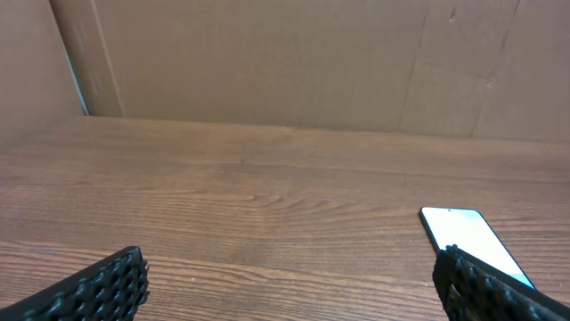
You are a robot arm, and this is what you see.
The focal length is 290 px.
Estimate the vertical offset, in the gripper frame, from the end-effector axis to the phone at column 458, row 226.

down: 15.0 cm

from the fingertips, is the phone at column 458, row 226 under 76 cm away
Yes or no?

yes

